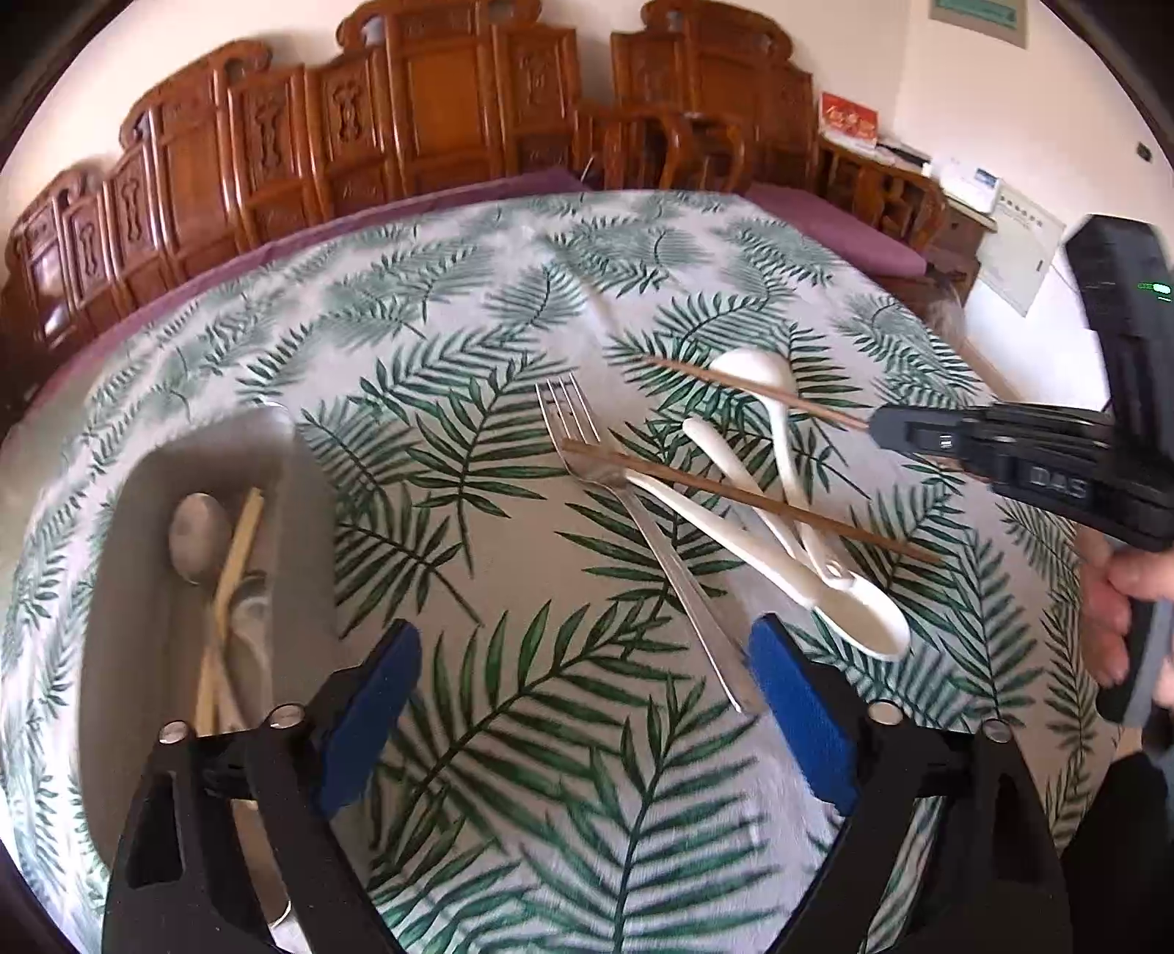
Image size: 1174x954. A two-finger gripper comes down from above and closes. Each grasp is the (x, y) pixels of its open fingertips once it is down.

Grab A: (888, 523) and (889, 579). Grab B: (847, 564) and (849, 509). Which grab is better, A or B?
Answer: A

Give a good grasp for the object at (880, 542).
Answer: [[888, 528], [889, 572]]

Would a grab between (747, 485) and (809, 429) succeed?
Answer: No

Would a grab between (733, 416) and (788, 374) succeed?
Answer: Yes

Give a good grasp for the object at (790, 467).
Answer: [[730, 420], [799, 378]]

